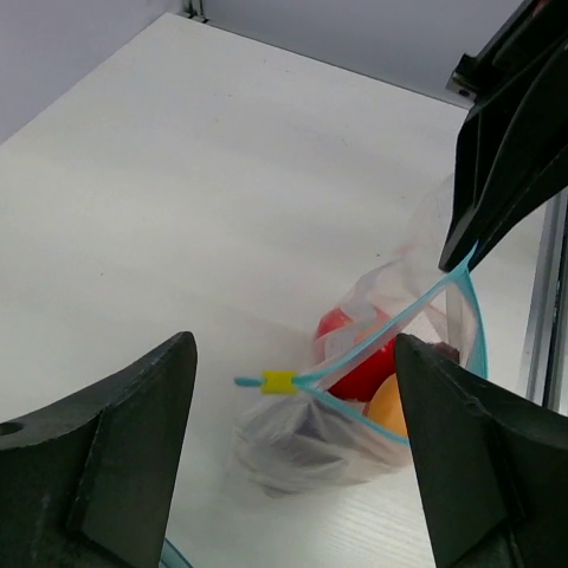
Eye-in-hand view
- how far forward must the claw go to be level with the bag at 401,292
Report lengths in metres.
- ~0.09 m.
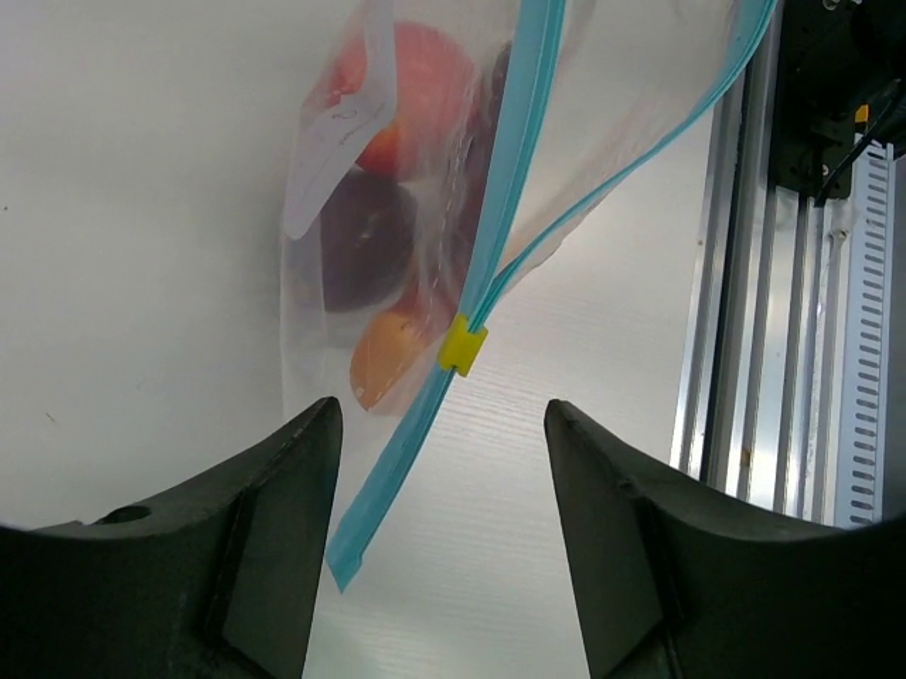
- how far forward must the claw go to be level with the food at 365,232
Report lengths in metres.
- ~0.20 m.
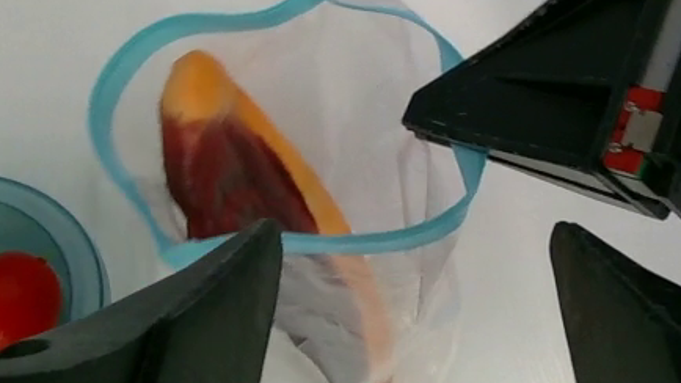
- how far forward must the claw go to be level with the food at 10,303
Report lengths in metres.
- ~0.08 m.
